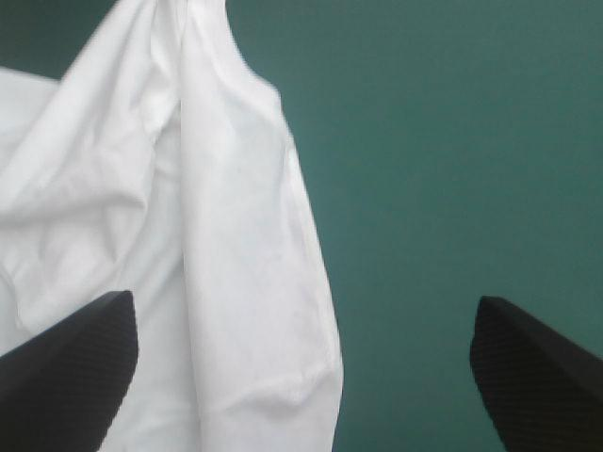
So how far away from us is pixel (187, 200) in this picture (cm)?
33.6 cm
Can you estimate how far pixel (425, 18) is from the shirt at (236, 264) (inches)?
9.8 in
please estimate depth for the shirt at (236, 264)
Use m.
0.331 m
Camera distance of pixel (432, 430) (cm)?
33.0 cm
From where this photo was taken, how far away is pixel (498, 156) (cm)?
36.6 cm
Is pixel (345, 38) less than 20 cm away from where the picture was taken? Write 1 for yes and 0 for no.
0
